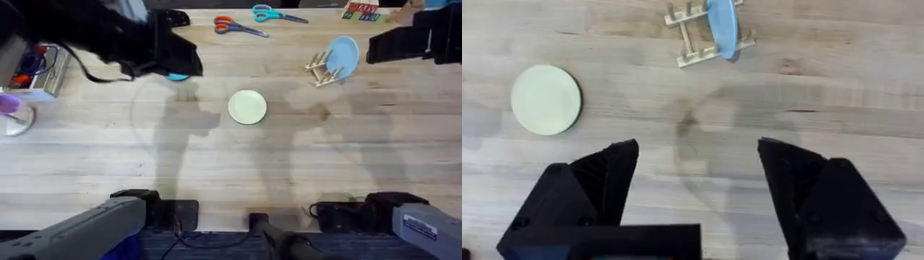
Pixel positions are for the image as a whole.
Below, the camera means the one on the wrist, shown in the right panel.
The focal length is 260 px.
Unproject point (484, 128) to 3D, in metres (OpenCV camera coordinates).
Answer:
(-0.358, 0.003, 0.445)

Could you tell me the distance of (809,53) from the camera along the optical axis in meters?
0.431

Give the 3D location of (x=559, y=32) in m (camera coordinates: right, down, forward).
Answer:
(-0.226, -0.154, 0.434)

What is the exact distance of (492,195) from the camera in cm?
45.2

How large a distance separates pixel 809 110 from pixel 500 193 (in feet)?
1.786

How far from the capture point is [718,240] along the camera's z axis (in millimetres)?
452

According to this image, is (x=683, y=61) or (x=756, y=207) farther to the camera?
(x=756, y=207)

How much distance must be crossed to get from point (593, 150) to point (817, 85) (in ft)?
1.276

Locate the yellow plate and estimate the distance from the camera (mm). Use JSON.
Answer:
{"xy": [546, 100], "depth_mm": 440}

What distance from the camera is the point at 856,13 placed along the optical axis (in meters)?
0.427

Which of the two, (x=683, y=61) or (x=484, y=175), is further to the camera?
(x=484, y=175)

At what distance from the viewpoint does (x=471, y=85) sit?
1.445 ft

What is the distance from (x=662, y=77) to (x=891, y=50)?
378mm

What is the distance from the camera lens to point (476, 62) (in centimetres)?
43.8

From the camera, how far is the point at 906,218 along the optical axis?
17.56 inches

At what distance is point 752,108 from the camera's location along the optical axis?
1.436 ft

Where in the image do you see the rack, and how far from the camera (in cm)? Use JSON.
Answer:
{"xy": [707, 54], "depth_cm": 41.7}

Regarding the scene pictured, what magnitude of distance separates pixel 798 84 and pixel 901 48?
0.178 meters
